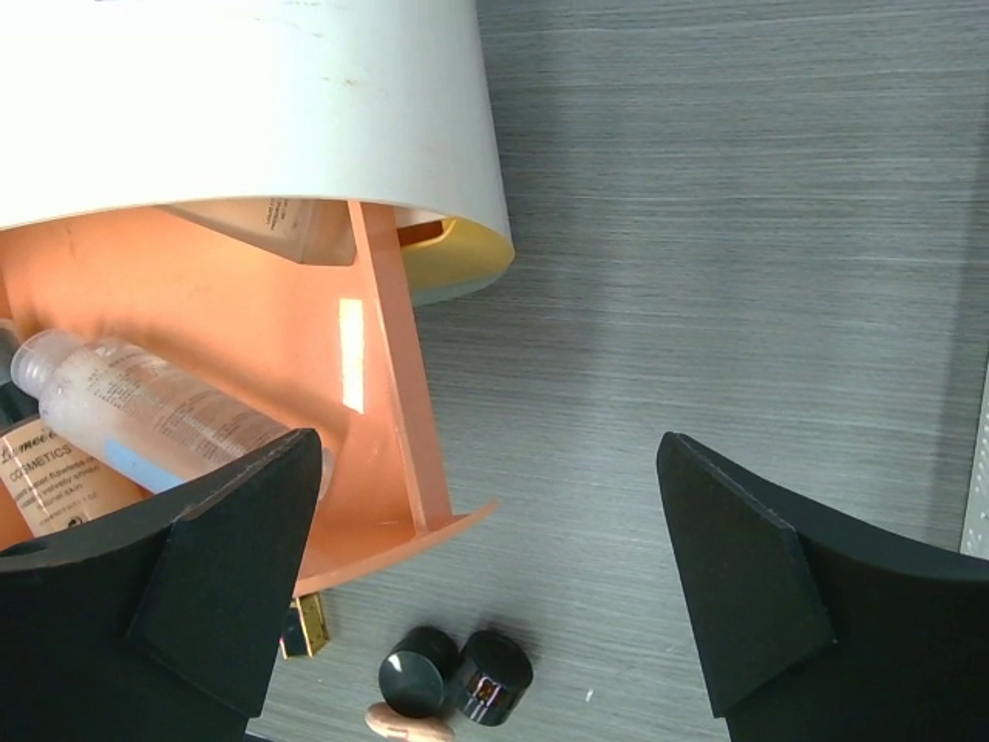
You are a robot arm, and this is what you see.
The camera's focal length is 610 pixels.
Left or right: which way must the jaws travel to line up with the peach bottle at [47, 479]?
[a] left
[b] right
[a] left

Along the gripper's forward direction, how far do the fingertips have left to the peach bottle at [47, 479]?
2.6 cm

